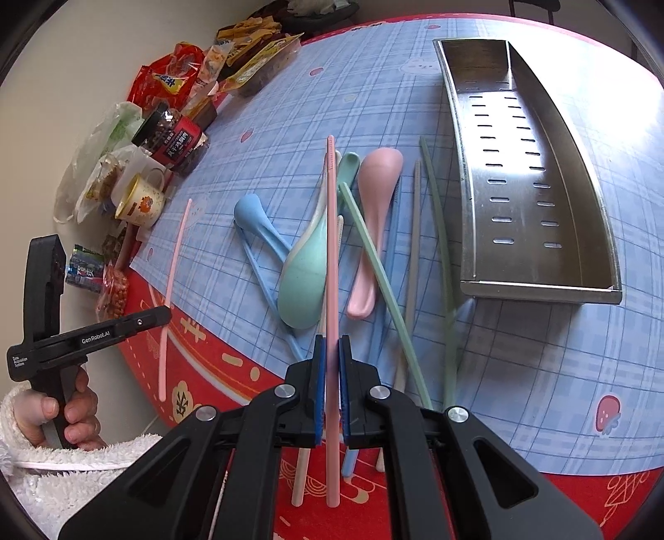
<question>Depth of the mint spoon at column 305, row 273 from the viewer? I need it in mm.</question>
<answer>~173 millimeters</answer>
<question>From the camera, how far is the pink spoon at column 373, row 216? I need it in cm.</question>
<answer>~17.7 centimeters</answer>
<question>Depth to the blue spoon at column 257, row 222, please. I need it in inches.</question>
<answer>~9.0 inches</answer>
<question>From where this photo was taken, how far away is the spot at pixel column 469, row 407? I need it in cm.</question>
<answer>~11.9 centimeters</answer>
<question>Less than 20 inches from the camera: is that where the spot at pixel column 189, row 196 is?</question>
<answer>yes</answer>
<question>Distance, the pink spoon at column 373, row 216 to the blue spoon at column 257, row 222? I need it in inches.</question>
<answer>~4.4 inches</answer>
